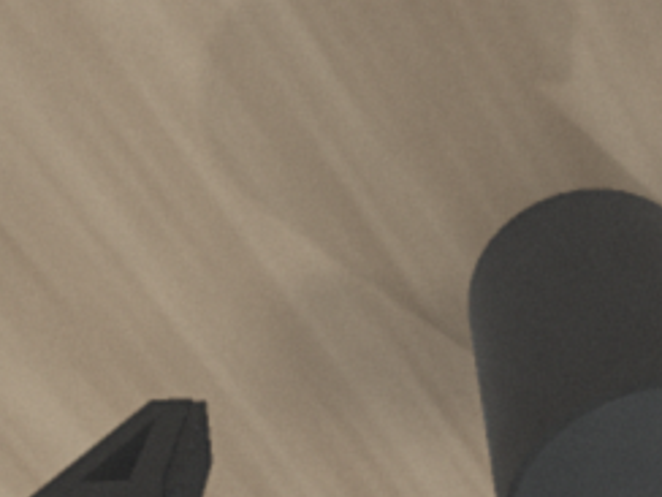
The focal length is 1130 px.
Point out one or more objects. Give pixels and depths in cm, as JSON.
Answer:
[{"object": "cylinder", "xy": [636, 427], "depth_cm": 10.7}]

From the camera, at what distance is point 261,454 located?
0.550ft

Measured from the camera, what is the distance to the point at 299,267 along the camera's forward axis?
154 mm

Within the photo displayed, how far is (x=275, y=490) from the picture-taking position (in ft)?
0.559

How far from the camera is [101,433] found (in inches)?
6.57
